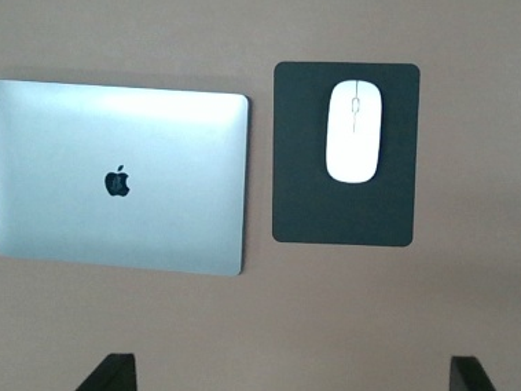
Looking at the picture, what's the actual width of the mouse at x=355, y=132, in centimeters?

6.0cm

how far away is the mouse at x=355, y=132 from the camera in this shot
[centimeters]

60.1cm

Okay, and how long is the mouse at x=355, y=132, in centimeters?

11.6cm

